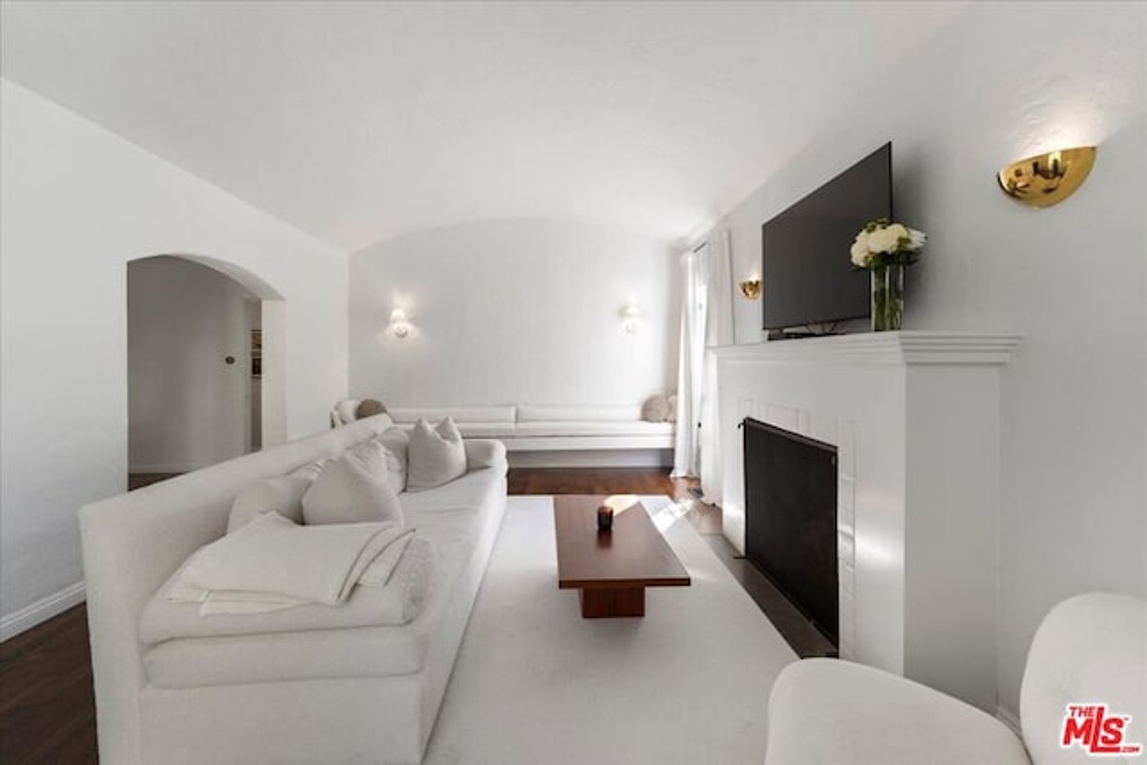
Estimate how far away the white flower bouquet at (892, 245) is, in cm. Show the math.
Endpoints: (849, 248), (926, 239)
True span ≈ 29.2 cm
Span in the image = √((926 − 849)² + (248 − 239)²) = 78 px
Focal length ≈ 520 px
Distance = focal length × true span ÷ span in the image = 520 × 29.2 ÷ 78 = 194.7 cm
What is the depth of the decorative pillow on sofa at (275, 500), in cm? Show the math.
Endpoints: (226, 531), (312, 479)
True span ≈ 36.1 cm
Span in the image = √((312 − 226)² + (531 − 479)²) = 100 px
Distance = focal length × true span ÷ span in the image = 520 × 36.1 ÷ 100 = 187.7 cm
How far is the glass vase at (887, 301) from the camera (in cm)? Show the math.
Endpoints: (887, 264), (887, 331)
True span ≈ 25.8 cm
Span in the image = 331 − 264 = 67 px
Distance = focal length × true span ÷ span in the image = 520 × 25.8 ÷ 67 = 200.2 cm
